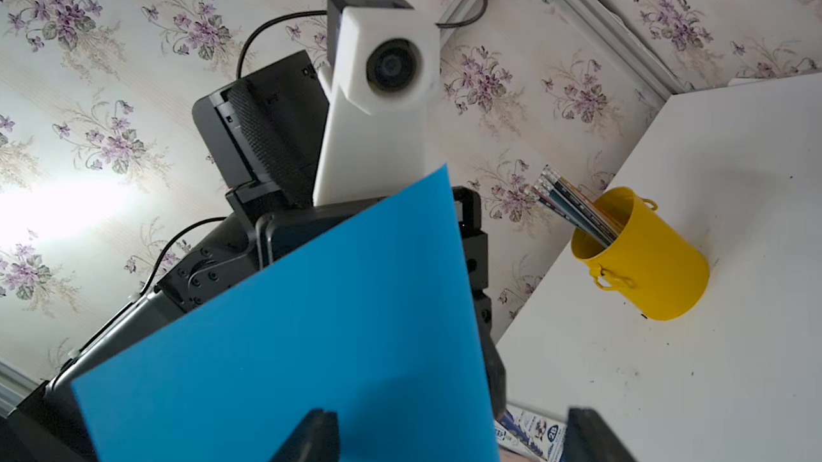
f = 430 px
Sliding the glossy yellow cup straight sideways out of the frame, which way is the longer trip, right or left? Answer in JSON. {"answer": "left"}
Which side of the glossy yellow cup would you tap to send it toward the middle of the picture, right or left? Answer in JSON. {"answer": "right"}
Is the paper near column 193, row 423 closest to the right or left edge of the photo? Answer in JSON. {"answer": "left"}
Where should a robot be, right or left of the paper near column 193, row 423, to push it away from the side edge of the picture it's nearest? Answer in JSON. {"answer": "left"}
